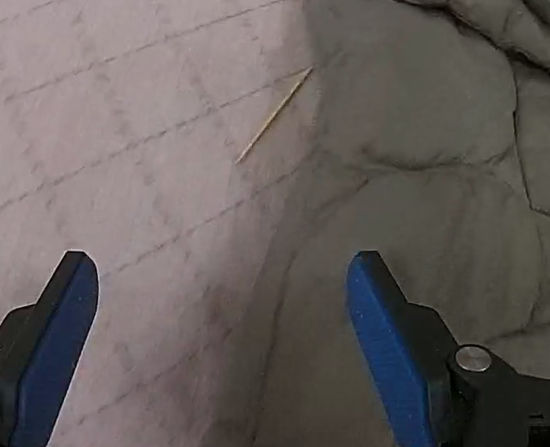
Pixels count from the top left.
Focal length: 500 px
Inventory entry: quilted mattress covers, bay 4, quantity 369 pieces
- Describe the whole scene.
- A pale pinkish quilted surface fills the left side, and a dark greyish padded fabric covers the right. A thin wooden stick lies near where they meet. Two black gripper fingers with blue inner faces reach in from the bottom corners.
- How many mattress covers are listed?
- The entry lists 369 pieces.
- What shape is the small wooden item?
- It is thin, straight and stick-like.
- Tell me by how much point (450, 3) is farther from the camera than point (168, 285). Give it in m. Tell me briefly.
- 0.038 m behind.
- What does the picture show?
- A toothpick-like stick lies on a pale pink quilted surface beside a dark grey padded fabric, with two blue and black gripper fingers in front.
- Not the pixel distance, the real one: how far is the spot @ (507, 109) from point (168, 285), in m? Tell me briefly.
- Best guess: 0.149 m.
